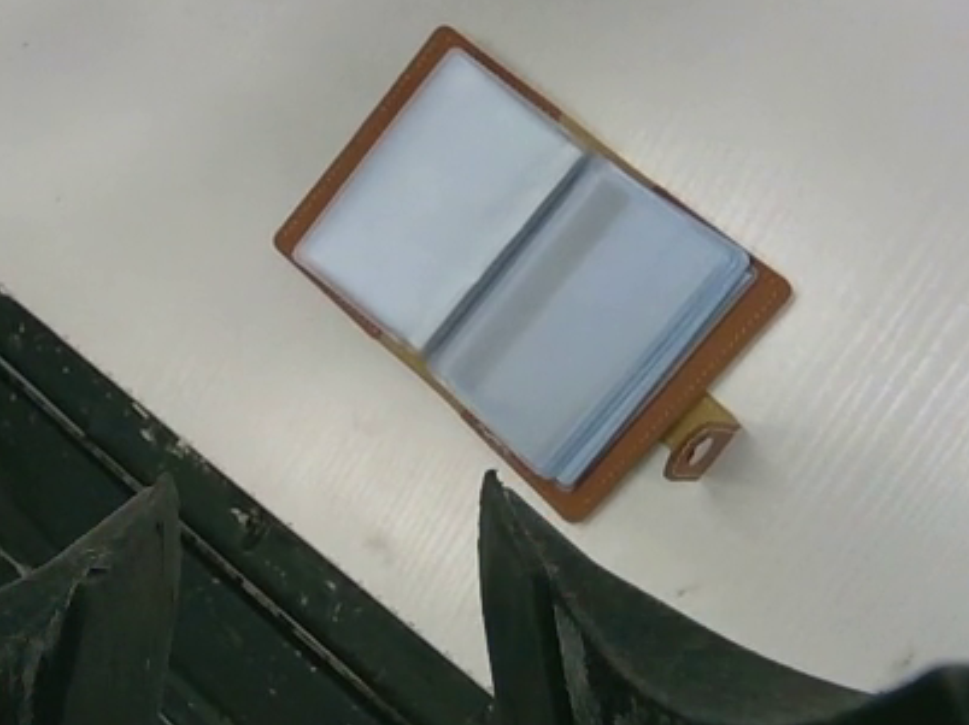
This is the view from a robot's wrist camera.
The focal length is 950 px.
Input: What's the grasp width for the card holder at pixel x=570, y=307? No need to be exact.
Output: 99 mm.
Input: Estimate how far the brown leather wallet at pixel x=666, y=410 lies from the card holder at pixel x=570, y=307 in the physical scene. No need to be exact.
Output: 46 mm.
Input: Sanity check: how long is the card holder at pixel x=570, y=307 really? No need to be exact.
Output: 168 mm.
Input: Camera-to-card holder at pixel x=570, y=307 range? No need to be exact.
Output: 317 mm.
